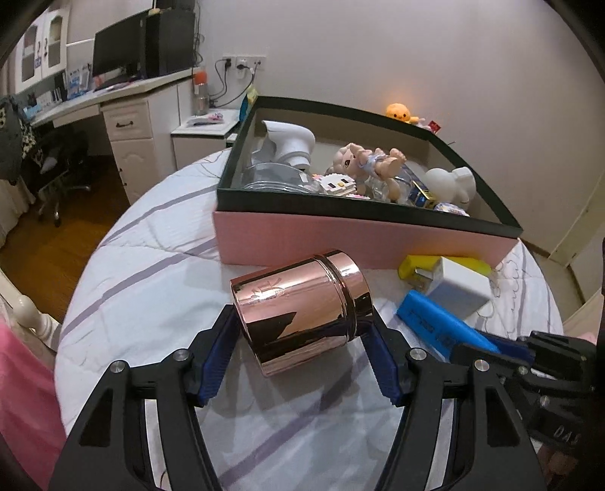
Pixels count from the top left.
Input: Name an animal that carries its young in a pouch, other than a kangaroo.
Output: A koala carries its young in a pouch.
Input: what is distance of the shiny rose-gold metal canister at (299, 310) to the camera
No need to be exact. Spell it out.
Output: eighty millimetres
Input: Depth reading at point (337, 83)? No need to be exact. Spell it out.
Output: one thousand nine millimetres
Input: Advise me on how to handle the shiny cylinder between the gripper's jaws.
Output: Grip its sides firmly but gently.
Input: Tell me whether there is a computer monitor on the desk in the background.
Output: Yes, a black monitor is on the desk.
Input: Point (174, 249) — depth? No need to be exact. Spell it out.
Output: one hundred fifty-one millimetres
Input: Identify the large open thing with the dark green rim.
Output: It's an open box holding toys and other small items.
